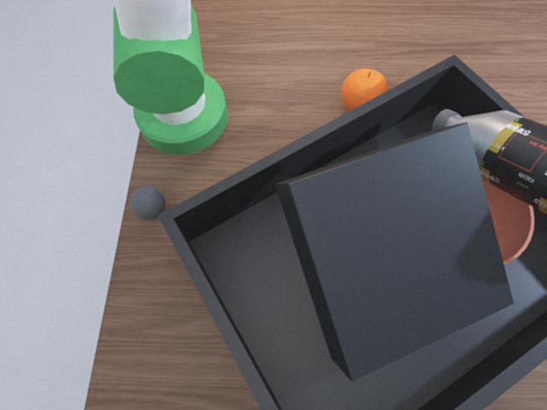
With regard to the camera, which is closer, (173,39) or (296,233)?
(296,233)

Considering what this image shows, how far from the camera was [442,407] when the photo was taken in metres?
0.33

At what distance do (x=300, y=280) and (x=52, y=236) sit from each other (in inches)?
45.50

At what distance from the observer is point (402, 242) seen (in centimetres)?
30.8

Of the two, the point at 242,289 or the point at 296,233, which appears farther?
the point at 242,289

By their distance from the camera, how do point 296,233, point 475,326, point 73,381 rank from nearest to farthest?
point 296,233
point 475,326
point 73,381

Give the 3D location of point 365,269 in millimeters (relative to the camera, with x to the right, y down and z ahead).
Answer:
(73, 51, 302)

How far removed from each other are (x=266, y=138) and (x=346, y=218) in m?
0.25

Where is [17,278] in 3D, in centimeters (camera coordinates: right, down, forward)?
(-82.5, 23.8, 122.6)

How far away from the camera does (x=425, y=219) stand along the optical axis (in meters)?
0.31

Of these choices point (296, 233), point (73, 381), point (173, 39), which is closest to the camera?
point (296, 233)

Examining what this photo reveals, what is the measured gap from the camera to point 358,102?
48.5cm

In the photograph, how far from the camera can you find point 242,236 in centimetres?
45.2

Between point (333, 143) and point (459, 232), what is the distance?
18.3 cm

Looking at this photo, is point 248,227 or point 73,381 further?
point 73,381

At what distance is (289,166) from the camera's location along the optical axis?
437mm

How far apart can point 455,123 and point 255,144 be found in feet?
0.79

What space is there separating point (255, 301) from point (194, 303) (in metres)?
0.07

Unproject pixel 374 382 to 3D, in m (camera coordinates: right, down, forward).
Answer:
(0.102, 0.179, 0.383)

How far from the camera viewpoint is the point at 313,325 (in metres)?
0.41

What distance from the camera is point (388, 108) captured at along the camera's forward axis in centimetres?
45.8

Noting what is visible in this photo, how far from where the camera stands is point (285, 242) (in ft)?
1.47

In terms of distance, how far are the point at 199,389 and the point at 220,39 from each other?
1.605 ft
